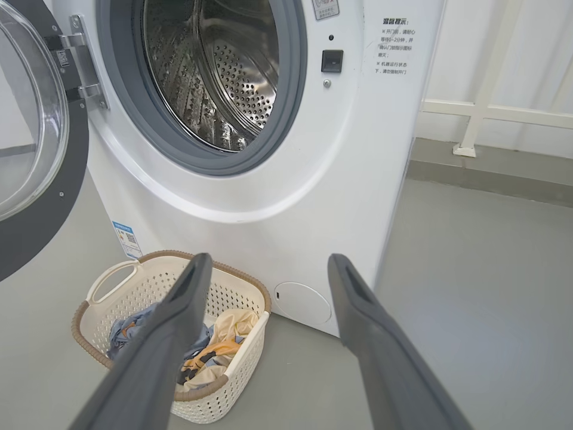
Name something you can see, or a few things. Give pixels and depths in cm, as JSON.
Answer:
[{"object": "white railing", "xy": [529, 113], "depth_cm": 93.9}, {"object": "blue label", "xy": [126, 236], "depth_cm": 62.9}]

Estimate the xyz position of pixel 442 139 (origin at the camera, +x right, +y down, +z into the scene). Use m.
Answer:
(0.565, -0.277, 1.135)

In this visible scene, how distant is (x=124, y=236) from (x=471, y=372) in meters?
0.698

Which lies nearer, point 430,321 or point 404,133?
point 404,133

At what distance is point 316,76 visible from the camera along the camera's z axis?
31.6 cm

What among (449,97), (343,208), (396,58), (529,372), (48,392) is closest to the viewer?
(396,58)

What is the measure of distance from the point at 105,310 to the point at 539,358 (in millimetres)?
716

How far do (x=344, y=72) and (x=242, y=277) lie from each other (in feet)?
1.102

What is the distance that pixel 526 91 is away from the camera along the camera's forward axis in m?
0.953

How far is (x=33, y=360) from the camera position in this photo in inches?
18.85

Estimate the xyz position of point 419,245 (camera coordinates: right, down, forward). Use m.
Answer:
(0.324, 0.073, 0.766)

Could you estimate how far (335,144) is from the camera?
343 mm

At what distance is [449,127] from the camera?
110.1cm

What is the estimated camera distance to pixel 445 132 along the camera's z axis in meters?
1.118

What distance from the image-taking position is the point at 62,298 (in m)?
0.594

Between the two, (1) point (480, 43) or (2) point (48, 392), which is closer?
(2) point (48, 392)

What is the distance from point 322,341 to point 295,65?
1.444ft

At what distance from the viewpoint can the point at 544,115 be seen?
3.025ft
